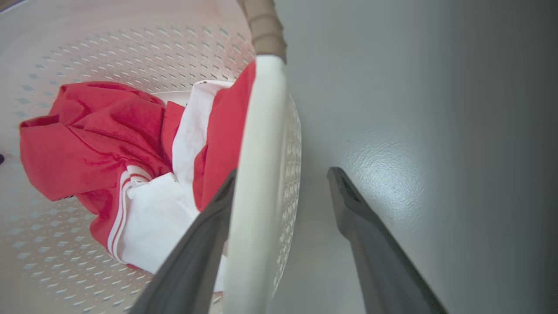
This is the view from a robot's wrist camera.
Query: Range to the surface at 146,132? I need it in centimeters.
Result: The surface at 146,132 sits about 20 cm away.
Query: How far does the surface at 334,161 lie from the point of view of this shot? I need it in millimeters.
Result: 194 mm or so.
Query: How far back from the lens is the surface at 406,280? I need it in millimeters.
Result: The surface at 406,280 sits about 57 mm away.
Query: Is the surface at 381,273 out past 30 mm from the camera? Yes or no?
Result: yes
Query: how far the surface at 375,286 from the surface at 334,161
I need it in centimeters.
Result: They're about 14 cm apart.
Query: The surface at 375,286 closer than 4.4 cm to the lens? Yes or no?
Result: no
